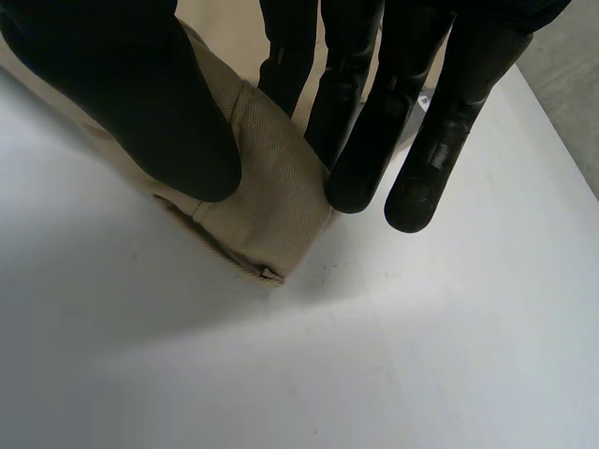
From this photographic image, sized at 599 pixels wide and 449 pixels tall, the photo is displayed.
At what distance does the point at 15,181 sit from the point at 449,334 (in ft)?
0.646

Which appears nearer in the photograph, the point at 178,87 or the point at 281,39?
the point at 178,87

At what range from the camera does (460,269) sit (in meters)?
0.223

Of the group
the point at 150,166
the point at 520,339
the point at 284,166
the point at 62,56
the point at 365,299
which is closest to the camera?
the point at 62,56

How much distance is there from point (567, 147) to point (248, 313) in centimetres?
62.8

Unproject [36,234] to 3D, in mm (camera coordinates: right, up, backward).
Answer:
(-75, -4, -106)

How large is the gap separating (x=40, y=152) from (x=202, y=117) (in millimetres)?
76

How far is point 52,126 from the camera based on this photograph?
0.121 meters

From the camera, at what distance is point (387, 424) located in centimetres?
14.6

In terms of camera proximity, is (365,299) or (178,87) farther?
(365,299)

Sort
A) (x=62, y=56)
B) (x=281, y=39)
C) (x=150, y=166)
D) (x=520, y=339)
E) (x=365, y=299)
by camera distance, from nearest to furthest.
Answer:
(x=62, y=56), (x=150, y=166), (x=281, y=39), (x=365, y=299), (x=520, y=339)

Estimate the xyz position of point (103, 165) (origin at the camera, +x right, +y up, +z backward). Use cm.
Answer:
(-6.6, 1.9, -12.5)

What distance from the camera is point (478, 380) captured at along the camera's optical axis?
19.0 cm

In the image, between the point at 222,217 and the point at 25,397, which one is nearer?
the point at 25,397

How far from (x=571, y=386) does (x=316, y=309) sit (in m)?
0.211

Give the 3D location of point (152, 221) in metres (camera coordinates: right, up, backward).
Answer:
(-0.050, 0.000, -0.127)

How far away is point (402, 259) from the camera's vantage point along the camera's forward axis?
0.642 feet

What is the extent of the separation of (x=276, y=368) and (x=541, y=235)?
1.002 feet

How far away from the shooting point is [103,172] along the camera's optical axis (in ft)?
0.407

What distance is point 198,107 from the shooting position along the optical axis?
7.1 centimetres

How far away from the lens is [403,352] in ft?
0.551

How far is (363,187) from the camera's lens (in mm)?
117

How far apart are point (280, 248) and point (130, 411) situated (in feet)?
0.210
